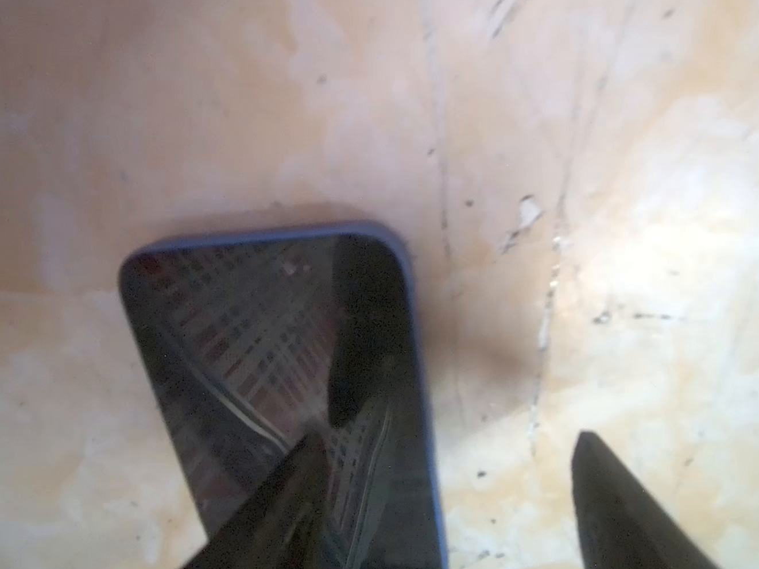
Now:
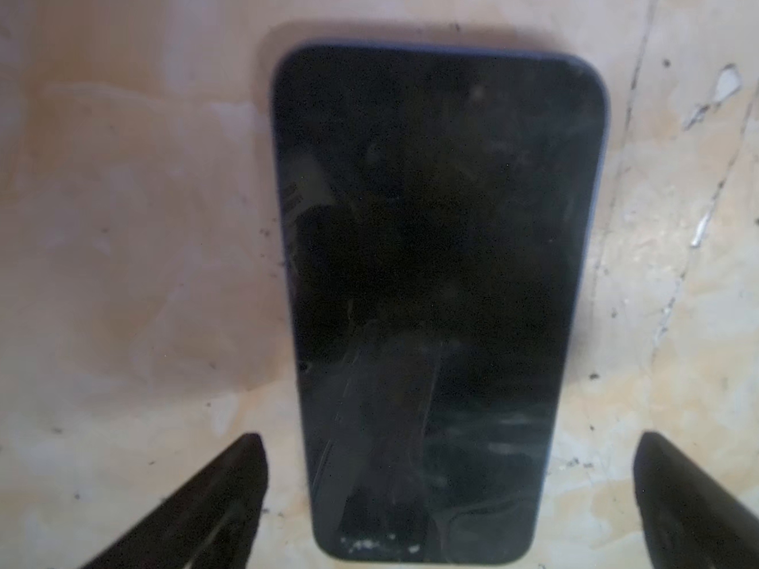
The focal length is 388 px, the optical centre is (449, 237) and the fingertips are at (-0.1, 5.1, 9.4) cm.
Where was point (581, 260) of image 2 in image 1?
[425, 384]
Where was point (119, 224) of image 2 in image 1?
[32, 398]
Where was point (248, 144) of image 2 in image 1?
[124, 321]
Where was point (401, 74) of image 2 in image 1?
[224, 259]
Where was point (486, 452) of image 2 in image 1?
[380, 563]
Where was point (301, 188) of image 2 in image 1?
[161, 357]
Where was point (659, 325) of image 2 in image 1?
[530, 422]
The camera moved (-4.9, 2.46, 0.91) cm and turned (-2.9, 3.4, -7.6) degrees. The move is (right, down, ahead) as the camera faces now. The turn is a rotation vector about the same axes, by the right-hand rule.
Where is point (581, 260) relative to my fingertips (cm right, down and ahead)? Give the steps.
In image 1: (425, 384)
Lens distortion: small
With the camera's turn undone = (425, 384) rotated by (2.9, -3.4, 7.6) degrees = (385, 357)
Parallax in x = 385 - 581 = -196 px
Pixels from centre = 385 - 449 = -64 px
Depth = (focal length · move right - pixels from centre · move ahead) / parallax = (388 · (-4.9) - (-64) · 0.91) / (-196) = (-1901.2 - (-58.24)) / (-196) = -1842.96 / (-196) = 9.4 cm
Right of the camera = (x - centre x) · depth / focal length = (581 - 449) · 9.4 / 388 = 3.2 cm
Down from the camera = (y - centre y) · depth / focal length = (260 - 237) · 9.4 / 388 = 0.6 cm
Offset = (right, down, depth) - fingertips = (3.2, 0.6, 9.4) - (-0.1, 5.1, 9.4) = (3.3, -4.5, 0.0) cm
Between the fingers? no
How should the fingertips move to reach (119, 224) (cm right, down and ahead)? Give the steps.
In image 1: (32, 398)
Lens distortion: small
With the camera's turn undone = (32, 398) rotated by (2.9, -3.4, 7.6) degrees = (-31, 325)
Parallax in x = -31 - 119 = -150 px
Pixels from centre = -31 - 449 = -480 px
Depth = (focal length · move right - pixels from centre · move ahead) / parallax = (388 · (-4.9) - (-480) · 0.91) / (-150) = (-1901.2 - (-436.8)) / (-150) = -1464.4 / (-150) = 9.8 cm
Right of the camera = (x - centre x) · depth / focal length = (119 - 449) · 9.8 / 388 = -8.3 cm
Down from the camera = (y - centre y) · depth / focal length = (224 - 237) · 9.8 / 388 = -0.3 cm
Offset = (right, down, depth) - fingertips = (-8.3, -0.3, 9.8) - (-0.1, 5.1, 9.4) = (-8.2, -5.4, 0.4) cm
Between the fingers? no
